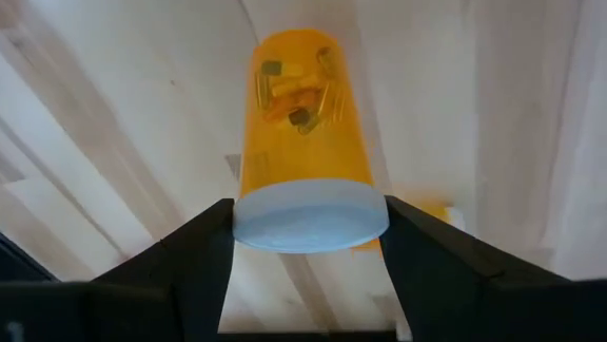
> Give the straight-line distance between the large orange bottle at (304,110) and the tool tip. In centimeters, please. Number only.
3.3
